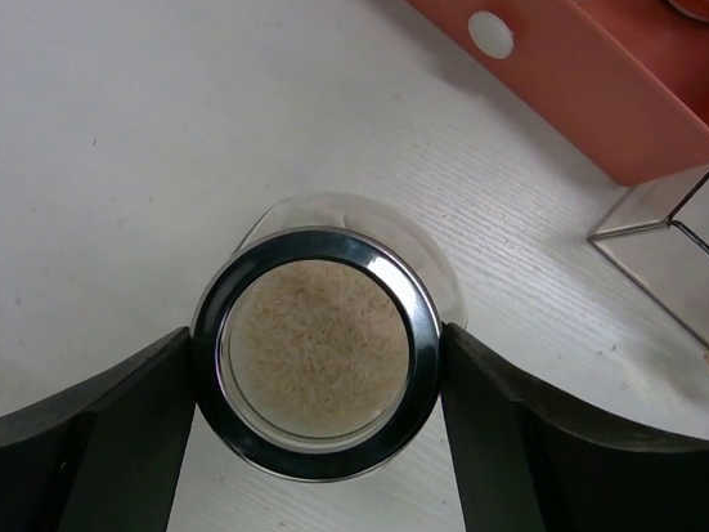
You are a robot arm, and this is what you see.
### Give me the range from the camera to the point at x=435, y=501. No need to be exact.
approximately 234 mm

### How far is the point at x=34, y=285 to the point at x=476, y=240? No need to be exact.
approximately 210 mm

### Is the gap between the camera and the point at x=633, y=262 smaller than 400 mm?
yes

